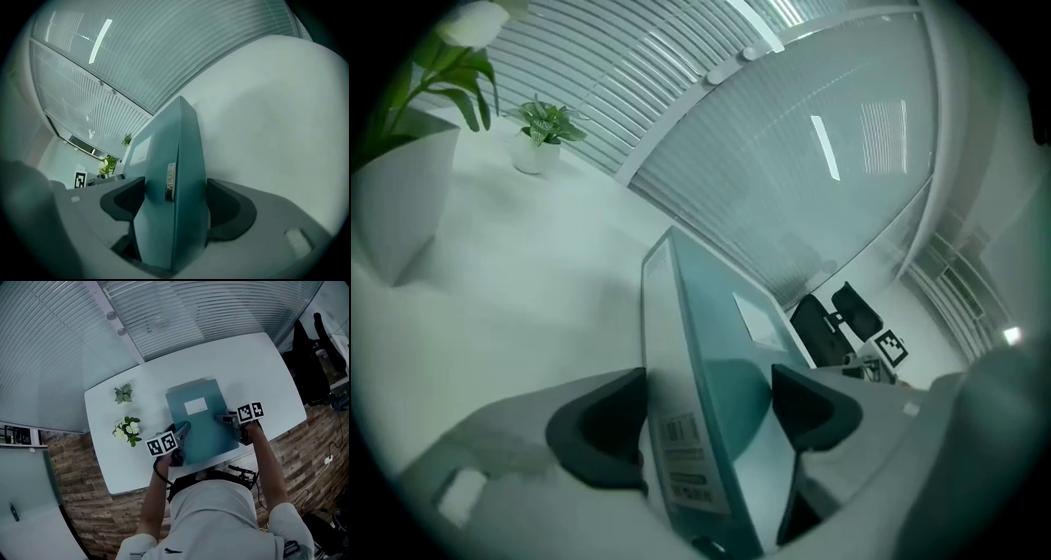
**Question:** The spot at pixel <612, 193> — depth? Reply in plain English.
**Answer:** Roughly 24.4 cm.

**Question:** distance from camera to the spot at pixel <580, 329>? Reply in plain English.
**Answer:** I'd say 9.3 cm.

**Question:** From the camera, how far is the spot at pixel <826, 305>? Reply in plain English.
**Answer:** Looks like 84.0 cm.

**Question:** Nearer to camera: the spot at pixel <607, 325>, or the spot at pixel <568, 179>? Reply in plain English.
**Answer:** The spot at pixel <607, 325> sits closer.

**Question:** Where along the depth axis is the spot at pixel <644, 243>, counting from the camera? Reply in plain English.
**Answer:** About 22.3 cm from the camera.

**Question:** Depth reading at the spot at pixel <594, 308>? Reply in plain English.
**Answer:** Somewhere near 11.2 cm.

